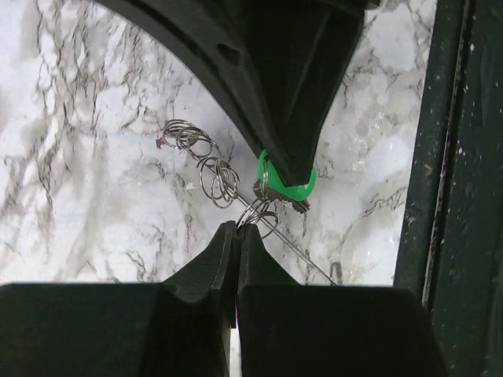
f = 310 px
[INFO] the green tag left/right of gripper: Right
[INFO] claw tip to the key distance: 1.1 inches
